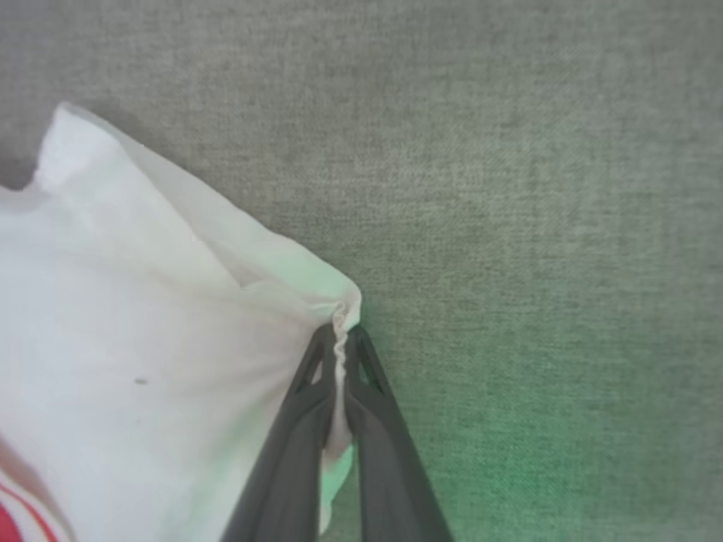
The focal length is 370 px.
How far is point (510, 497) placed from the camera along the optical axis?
0.301ft

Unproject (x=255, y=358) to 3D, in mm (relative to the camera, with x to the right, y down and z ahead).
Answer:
(-25, 21, 87)

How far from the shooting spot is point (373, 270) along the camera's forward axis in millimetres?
90

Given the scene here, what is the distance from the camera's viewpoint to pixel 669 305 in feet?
0.289

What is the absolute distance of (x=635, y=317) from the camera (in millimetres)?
89

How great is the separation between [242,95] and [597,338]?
0.102 metres

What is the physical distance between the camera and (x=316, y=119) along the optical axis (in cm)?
8.9

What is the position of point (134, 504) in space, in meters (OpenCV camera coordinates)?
(-0.058, 0.060, 0.091)

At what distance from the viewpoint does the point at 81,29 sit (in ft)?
0.302

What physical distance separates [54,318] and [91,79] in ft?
0.207

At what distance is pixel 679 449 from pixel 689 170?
65mm

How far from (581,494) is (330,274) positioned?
8.0 centimetres

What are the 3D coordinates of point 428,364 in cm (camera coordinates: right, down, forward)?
(1.6, 2.2, 9.1)

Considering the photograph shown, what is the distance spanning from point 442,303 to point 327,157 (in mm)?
44

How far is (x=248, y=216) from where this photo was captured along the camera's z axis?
0.089 metres

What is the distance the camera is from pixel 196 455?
0.088 meters

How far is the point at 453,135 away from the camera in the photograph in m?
0.088

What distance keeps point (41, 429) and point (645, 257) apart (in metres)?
0.156
